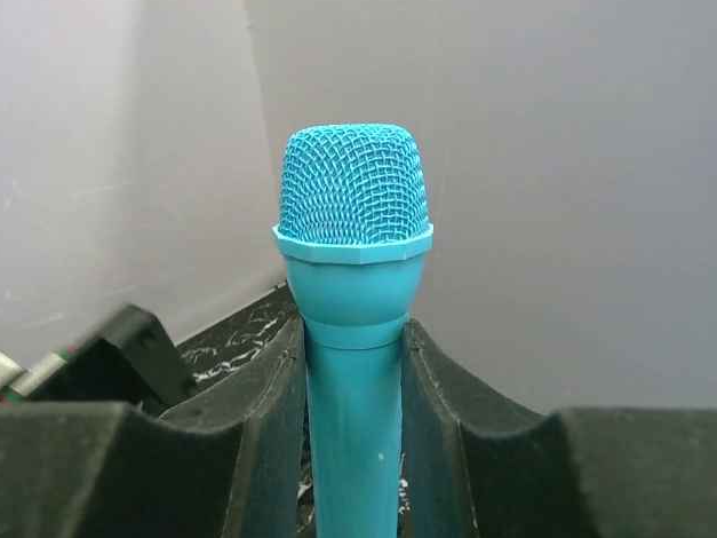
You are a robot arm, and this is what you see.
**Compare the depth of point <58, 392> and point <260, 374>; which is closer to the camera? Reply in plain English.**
Pretty sure it's point <260, 374>.

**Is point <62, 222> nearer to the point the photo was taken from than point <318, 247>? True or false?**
False.

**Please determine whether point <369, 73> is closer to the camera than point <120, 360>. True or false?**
False.

